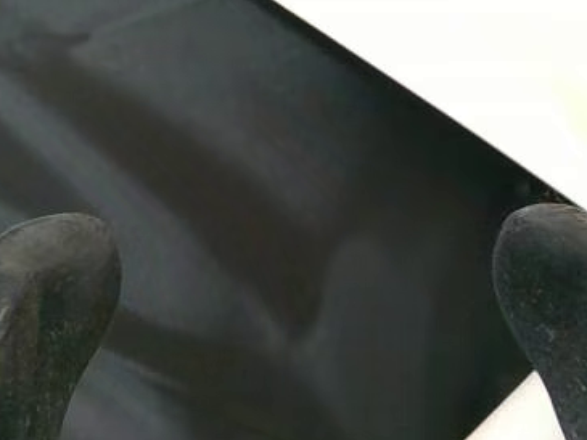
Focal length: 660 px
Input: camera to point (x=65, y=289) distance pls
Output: 7.8 cm, roughly.
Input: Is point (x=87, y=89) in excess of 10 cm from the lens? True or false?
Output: True.
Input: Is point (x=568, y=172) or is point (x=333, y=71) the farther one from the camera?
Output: Point (x=333, y=71) is the more distant one.
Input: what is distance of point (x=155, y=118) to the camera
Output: Estimated at 22.2 cm.
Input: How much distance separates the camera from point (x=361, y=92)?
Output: It's 21.2 cm away.
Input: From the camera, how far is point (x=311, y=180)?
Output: Somewhere near 19.7 cm.
